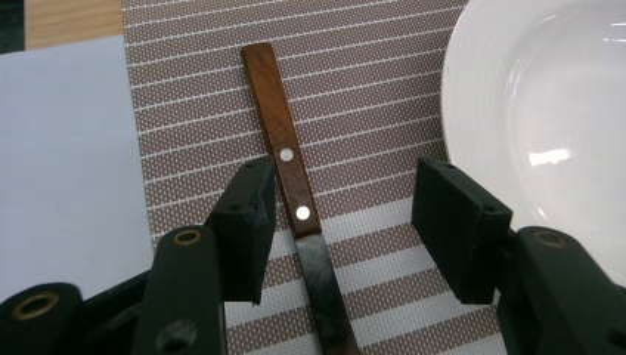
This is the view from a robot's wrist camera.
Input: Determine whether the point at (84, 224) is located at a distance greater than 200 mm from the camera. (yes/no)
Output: no
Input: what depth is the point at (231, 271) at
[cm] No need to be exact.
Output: I'd estimate 8 cm.
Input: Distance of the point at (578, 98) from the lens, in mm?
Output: About 168 mm.
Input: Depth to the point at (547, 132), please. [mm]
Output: The camera is 162 mm from the point at (547, 132).
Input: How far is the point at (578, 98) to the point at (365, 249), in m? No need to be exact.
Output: My estimate is 0.14 m.
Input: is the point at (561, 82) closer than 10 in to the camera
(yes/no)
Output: yes
